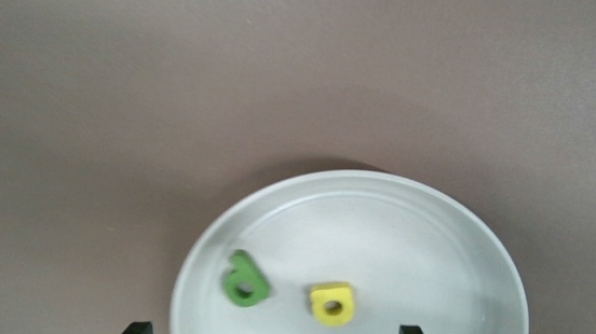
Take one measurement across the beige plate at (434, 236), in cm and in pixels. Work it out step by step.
Physical size ≈ 19.5 cm
Opposite edges: (171, 305), (527, 305)
Apparent size = 527 − 171 = 356 px
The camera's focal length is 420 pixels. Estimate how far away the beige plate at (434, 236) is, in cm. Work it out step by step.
Distance = focal length × physical size / apparent size = 420 × 19.5 / 356 = 23.0 cm
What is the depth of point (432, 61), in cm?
21.7
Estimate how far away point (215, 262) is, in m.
0.238
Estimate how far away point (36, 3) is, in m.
0.222
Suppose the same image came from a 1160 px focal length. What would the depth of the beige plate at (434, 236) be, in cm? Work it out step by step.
Distance = focal length × physical size / apparent size = 1160 × 19.5 / 356 = 63.5 cm
